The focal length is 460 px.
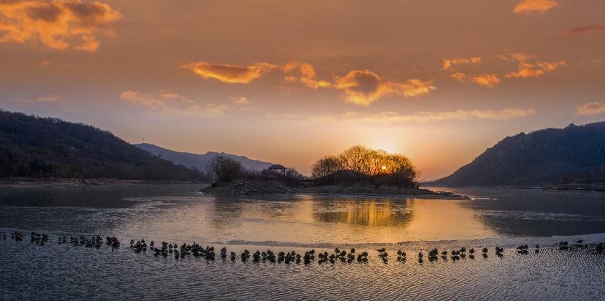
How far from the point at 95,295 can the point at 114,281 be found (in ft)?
8.95

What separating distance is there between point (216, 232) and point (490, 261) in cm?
2413

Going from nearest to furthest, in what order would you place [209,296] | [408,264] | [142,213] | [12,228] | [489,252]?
[209,296], [408,264], [489,252], [12,228], [142,213]

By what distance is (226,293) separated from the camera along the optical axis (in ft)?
72.4

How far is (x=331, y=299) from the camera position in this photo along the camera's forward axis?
21.4m

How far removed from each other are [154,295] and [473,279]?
1733 centimetres

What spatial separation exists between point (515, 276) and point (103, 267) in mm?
24552

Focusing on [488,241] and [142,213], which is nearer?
[488,241]

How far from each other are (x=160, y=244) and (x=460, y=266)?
2208 cm

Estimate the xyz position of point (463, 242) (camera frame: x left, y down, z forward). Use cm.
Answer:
(-1407, 800, 3988)

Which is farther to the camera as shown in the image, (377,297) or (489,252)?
(489,252)

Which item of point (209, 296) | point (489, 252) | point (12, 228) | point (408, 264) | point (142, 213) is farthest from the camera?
point (142, 213)

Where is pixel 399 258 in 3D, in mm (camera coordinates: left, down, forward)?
(-6598, 7326, 30938)

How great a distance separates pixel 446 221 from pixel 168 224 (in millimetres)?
34102

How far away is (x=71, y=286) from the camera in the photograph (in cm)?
2294

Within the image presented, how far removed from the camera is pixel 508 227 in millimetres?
52750

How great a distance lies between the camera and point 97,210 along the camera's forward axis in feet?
221

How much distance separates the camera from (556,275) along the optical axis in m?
27.2

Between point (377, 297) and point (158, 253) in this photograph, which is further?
point (158, 253)

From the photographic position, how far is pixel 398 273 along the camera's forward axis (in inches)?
1059

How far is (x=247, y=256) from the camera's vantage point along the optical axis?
30.4m

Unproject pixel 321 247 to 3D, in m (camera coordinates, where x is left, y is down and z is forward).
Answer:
(-1.52, 7.60, 35.91)

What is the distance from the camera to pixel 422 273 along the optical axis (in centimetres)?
2712
